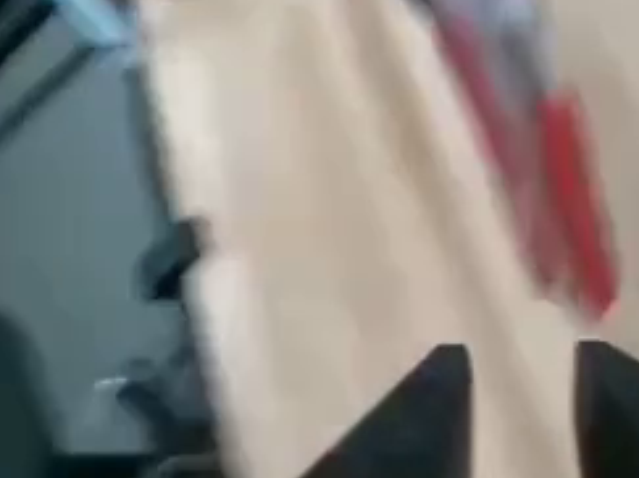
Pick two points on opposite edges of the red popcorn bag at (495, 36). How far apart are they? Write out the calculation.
Real span ≈ 1.8 cm
Edge pixels: (445, 57), (540, 19)
Span in the image = sqrt((540 - 445)^2 + (57 - 19)^2) = 102 px
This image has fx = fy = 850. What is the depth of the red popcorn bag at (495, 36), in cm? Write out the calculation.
Depth = focal length * real span / span in the image = 850 * 1.8 / 102 = 15.0 cm
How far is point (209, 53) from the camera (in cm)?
55.2
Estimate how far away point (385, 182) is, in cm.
44.6
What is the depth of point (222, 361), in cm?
48.8
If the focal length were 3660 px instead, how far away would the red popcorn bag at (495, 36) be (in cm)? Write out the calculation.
Depth = focal length * real span / span in the image = 3660 * 1.8 / 102 = 64.6 cm
